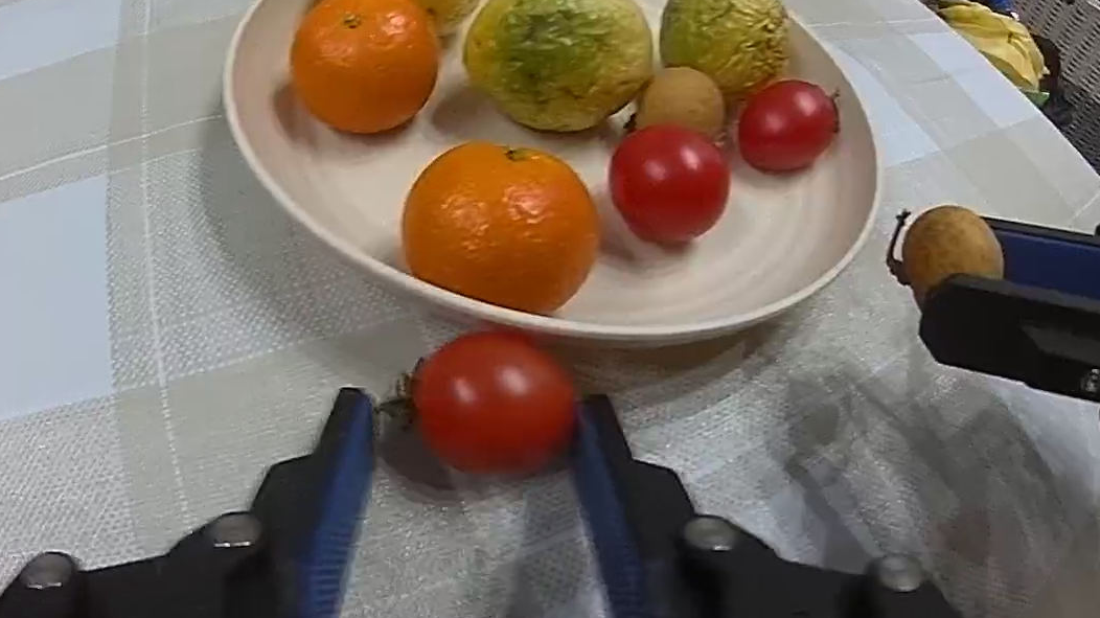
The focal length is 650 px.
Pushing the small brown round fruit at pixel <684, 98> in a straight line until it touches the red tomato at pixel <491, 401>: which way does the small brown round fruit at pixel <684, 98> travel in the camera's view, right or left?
left
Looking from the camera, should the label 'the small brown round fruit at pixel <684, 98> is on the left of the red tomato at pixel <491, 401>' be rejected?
yes
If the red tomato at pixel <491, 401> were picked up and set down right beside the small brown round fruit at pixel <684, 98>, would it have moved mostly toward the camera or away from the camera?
away from the camera
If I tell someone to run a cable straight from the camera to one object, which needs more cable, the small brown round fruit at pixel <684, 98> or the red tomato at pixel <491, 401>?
the small brown round fruit
